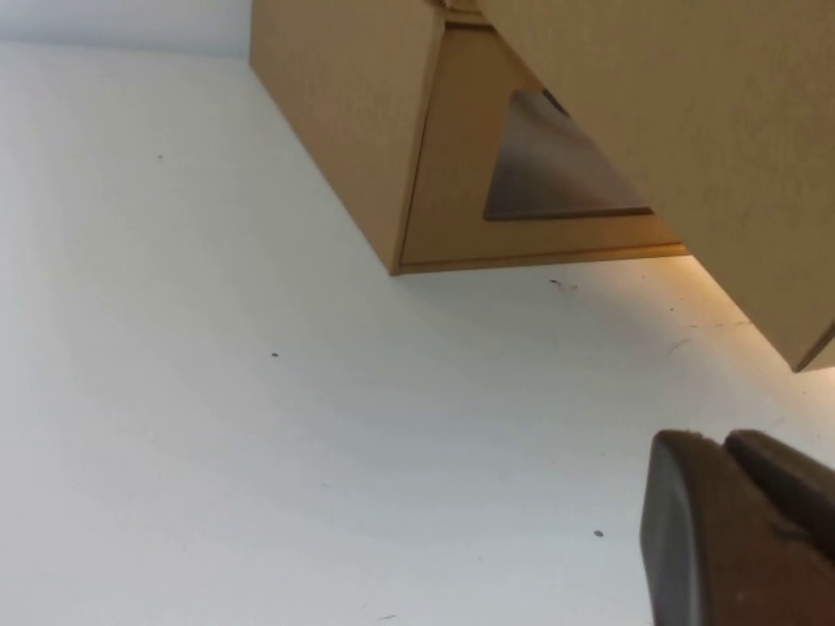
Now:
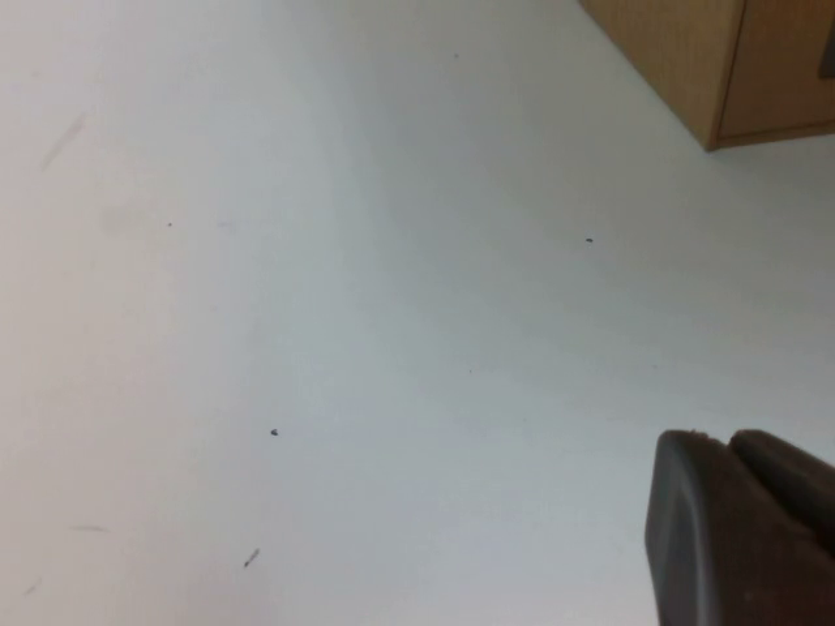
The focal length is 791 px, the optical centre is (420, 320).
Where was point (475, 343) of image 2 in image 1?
[145, 462]
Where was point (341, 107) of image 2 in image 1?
[23, 199]
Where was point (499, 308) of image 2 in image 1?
[176, 424]
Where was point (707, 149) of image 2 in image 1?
[391, 273]
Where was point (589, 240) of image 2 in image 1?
[275, 355]
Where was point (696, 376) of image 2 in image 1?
[364, 492]
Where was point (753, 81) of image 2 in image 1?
[429, 217]
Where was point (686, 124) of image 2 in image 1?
[375, 249]
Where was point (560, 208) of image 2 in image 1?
[250, 321]
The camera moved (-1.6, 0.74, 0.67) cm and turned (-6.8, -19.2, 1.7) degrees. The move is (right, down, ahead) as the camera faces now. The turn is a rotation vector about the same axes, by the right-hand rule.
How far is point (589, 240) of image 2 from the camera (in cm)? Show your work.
Same point in image 1: (275, 355)
Lens distortion: small
Without the rotation = (275, 355) rotated by (6.8, 19.2, -1.7) degrees = (543, 260)
Parallax in x = 543 - 589 = -46 px
Pixels from centre = 543 - 420 = 123 px
Depth = (focal length * move right - pixels from centre * move ahead) / parallax = (791 * (-1.6) - 123 * 0.67) / (-46) = (-1265.6 - 82.41) / (-46) = -1348.01 / (-46) = 29.3 cm
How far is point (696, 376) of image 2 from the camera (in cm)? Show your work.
Same point in image 1: (364, 492)
Lens distortion: small
Without the rotation = (364, 492) rotated by (6.8, 19.2, -1.7) degrees = (637, 397)
Parallax in x = 637 - 696 = -59 px
Pixels from centre = 637 - 420 = 217 px
Depth = (focal length * move right - pixels from centre * move ahead) / parallax = (791 * (-1.6) - 217 * 0.67) / (-59) = (-1265.6 - 145.39) / (-59) = -1410.99 / (-59) = 23.9 cm
